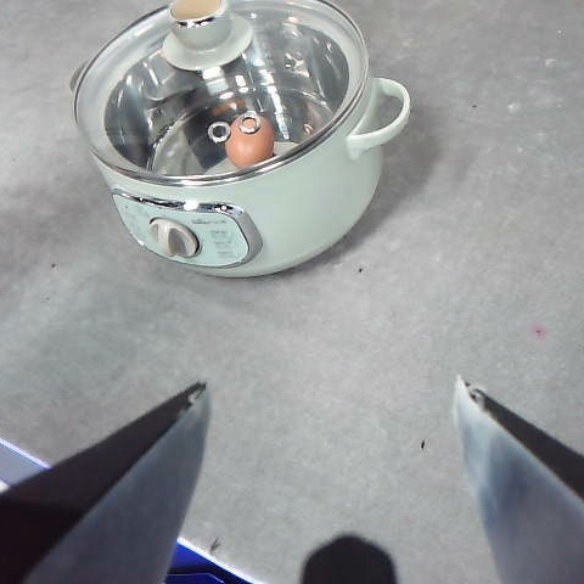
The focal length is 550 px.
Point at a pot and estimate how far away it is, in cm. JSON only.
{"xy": [296, 219], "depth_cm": 42.8}
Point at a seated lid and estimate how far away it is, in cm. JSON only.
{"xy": [220, 91], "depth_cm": 51.2}
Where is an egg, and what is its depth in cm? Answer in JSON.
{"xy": [251, 141], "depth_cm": 45.8}
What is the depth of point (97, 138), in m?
0.430
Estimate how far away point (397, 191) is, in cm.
53.2
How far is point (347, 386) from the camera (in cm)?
43.2
